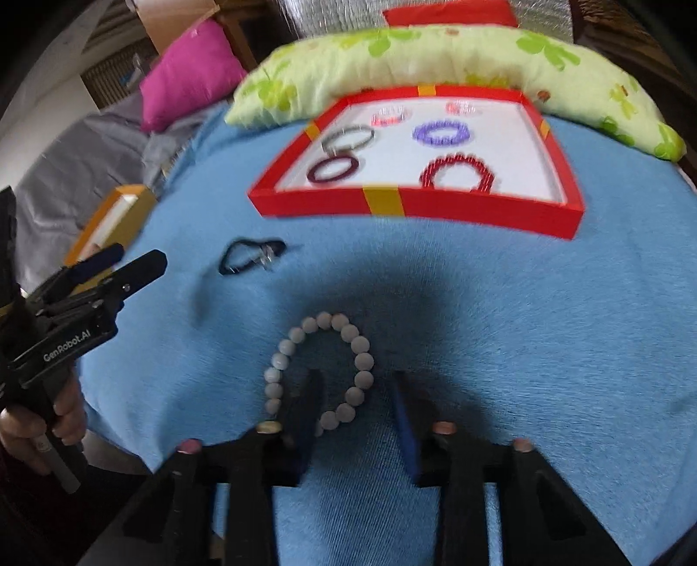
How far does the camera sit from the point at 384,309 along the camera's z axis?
0.493 ft

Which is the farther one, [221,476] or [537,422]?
[537,422]

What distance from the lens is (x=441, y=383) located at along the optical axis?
0.399 ft

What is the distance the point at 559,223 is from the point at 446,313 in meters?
0.101

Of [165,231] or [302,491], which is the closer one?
[302,491]

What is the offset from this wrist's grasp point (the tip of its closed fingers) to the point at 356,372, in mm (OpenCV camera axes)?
(1, -3, 8)

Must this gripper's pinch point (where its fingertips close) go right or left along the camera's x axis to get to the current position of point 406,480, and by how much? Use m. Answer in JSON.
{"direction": "right", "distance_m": 0.024}

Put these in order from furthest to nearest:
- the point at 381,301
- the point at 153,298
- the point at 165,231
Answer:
the point at 165,231 > the point at 153,298 > the point at 381,301

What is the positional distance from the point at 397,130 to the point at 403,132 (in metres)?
0.010

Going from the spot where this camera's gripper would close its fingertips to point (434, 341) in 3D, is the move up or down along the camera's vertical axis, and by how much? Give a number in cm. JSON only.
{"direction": "up", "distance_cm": 1.9}

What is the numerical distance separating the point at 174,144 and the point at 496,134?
71.5cm

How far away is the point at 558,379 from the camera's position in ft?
0.336

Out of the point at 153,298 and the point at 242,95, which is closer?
the point at 153,298

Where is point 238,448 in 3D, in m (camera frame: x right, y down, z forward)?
(-0.034, 0.042, 0.066)

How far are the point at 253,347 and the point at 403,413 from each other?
0.370 feet

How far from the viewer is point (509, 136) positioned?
202 mm

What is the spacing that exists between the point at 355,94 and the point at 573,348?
0.411 metres

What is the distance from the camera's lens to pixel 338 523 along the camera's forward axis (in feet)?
0.337

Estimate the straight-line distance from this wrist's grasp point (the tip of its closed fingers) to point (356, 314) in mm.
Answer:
41

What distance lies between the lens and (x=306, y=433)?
0.269 ft

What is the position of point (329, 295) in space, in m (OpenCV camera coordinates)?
(-0.015, -0.007, 0.167)

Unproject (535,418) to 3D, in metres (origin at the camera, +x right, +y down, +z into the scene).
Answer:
(0.087, 0.053, 0.099)

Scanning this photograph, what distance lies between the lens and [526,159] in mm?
179

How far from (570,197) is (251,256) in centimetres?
25.7

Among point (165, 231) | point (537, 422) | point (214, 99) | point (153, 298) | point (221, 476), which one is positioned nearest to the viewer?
point (221, 476)

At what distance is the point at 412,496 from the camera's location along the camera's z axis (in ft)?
0.327

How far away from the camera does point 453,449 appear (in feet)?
0.214
